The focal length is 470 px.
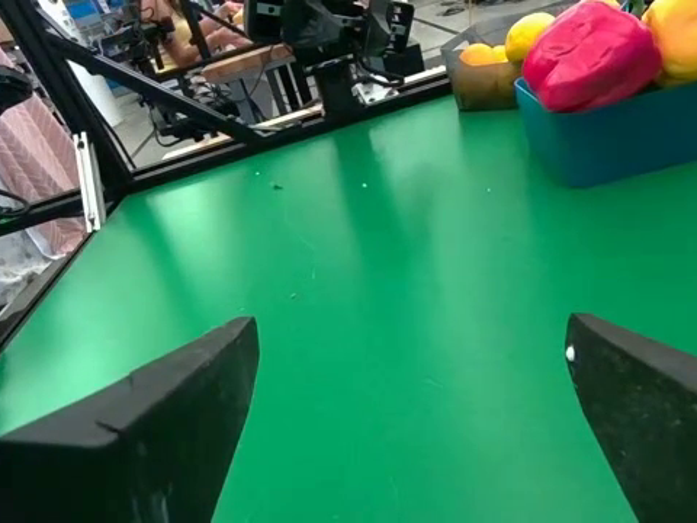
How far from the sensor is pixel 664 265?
0.303m

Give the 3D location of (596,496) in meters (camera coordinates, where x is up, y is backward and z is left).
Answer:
(-0.102, -0.201, -0.107)

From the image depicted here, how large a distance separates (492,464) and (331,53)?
609 mm

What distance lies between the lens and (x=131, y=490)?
6.1cm

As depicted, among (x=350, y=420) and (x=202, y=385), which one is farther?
(x=350, y=420)

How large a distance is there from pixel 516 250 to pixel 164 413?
1.102 feet

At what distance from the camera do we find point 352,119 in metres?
0.754

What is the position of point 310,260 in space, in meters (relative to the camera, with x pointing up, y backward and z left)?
(0.001, -0.448, 0.036)

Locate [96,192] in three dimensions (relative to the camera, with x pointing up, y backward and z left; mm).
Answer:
(111, -761, 403)

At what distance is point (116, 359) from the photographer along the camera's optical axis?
412 millimetres

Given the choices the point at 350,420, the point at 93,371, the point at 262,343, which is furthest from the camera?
the point at 93,371

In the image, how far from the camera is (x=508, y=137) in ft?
1.792

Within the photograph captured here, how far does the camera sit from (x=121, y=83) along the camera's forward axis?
27.46 inches

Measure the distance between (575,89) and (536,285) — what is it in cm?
15.5

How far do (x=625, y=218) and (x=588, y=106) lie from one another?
0.299ft

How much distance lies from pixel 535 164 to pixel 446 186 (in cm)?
9.1

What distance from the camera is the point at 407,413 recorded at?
26.8cm

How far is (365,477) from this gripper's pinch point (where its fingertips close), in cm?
16.3

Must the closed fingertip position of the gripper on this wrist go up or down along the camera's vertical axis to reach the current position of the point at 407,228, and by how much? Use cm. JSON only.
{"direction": "up", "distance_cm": 4.9}

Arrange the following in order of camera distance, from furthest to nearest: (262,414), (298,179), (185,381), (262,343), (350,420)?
(298,179) > (262,343) > (262,414) > (350,420) > (185,381)

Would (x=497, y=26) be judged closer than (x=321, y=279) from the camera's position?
No

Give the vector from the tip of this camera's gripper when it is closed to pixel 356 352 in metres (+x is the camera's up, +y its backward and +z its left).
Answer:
(-0.044, -0.214, 0.008)

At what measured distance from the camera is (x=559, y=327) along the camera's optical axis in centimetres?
28.5

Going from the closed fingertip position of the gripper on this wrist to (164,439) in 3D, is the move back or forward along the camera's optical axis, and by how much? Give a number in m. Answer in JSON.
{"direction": "back", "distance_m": 0.041}

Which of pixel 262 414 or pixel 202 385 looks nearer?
pixel 202 385

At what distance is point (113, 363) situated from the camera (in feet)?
1.341

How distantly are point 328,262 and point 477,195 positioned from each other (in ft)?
0.517
